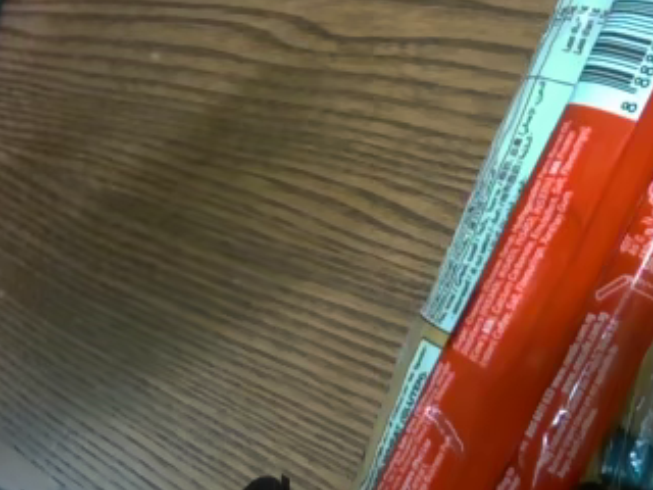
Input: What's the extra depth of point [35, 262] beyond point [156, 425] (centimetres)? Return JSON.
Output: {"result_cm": 5.2}
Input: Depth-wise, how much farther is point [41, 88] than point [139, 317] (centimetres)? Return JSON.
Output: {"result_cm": 6.1}
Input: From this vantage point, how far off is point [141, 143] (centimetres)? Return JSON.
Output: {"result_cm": 22.7}
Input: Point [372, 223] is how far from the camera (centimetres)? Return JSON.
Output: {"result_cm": 16.5}
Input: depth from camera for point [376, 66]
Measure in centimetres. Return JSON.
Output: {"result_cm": 17.6}
